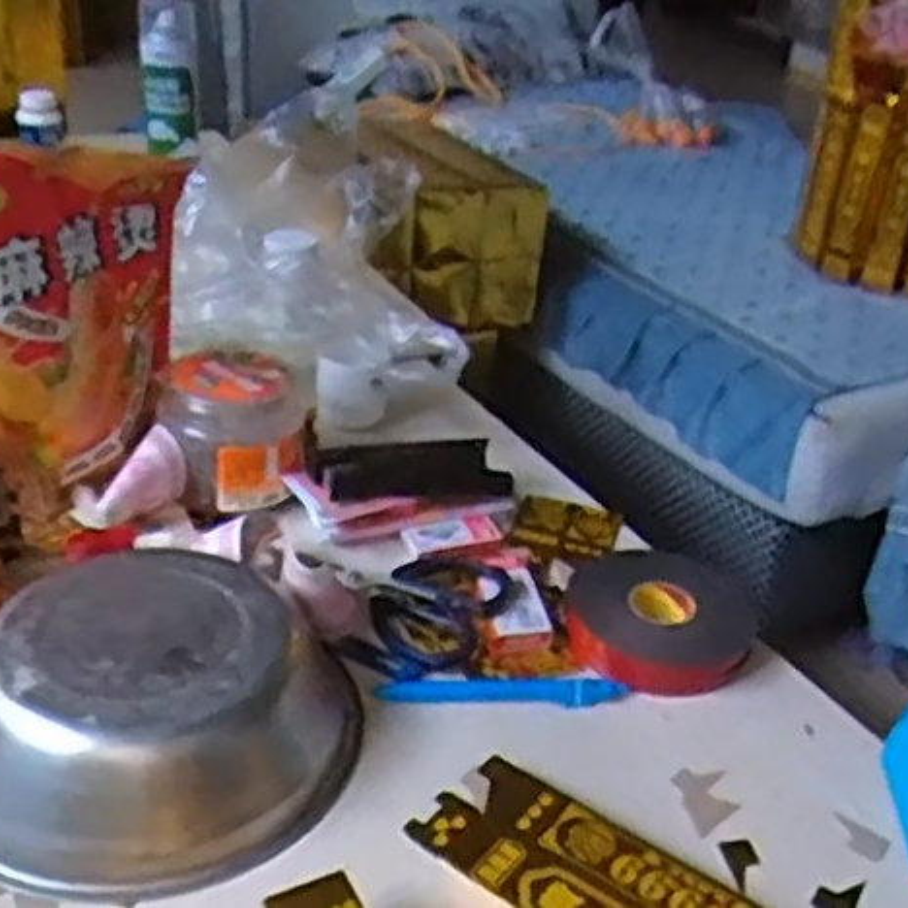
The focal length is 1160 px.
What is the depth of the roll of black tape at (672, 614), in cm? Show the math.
Endpoints: (563, 622), (757, 622)
Physical size ≈ 13.9 cm
Size in pixels = 757 − 563 = 194 px
Distance from the camera = focal length × physical size / size in pixels = 1160 × 13.9 / 194 = 83.1 cm
